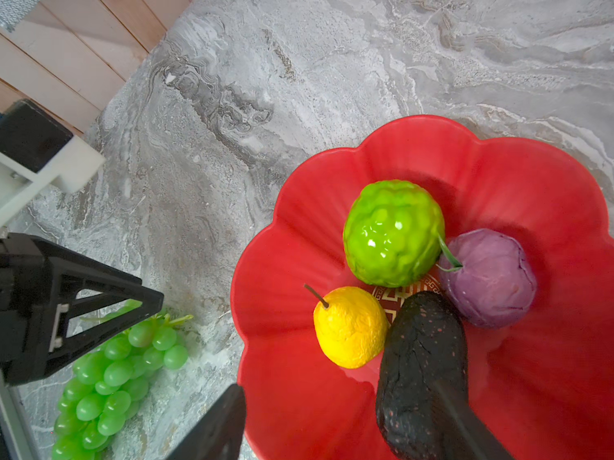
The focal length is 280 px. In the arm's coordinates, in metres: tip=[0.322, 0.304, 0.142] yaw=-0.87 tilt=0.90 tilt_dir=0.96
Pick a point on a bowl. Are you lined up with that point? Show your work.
Bowl: pixel (556, 179)
Spot straight below the gripper: (374, 381)
Error right in the picture ≈ 0.122 m
Error up in the picture ≈ 0.105 m
Picture right, in the arm's axes = (cos(yaw), sin(yaw)) = (cos(-0.87), sin(-0.87)) = (0.645, -0.764)
Picture up, in the arm's axes = (-sin(yaw), cos(yaw)) = (0.764, 0.645)
Move = error right × picture right + error up × picture up = 0.122 × (0.645, -0.764) + 0.105 × (0.764, 0.645) = (0.159, -0.025) m
New position = tip + move = (0.322, 0.304) + (0.159, -0.025) = (0.481, 0.279) m
Length of the move = √(0.159² + (-0.025)²) = 0.161 m
Lined up (within 0.02 m)? 0.161 ≥ 0.02, so no
